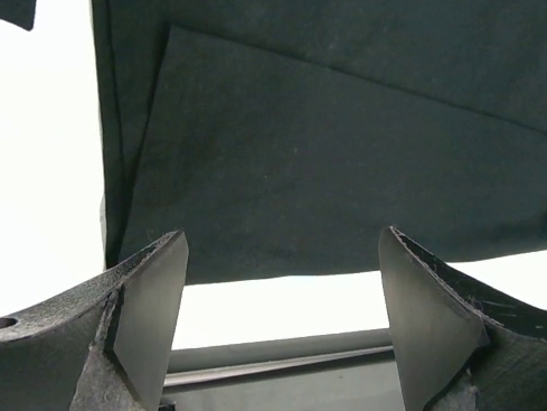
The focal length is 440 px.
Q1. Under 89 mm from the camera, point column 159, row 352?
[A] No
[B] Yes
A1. A

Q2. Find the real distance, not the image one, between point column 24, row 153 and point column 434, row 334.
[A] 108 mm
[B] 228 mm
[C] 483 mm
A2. B

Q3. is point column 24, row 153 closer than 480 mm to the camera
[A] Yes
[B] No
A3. A

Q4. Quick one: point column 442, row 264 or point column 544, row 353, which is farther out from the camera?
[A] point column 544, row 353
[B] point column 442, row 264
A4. B

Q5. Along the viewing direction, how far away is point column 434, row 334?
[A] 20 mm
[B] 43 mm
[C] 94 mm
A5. C

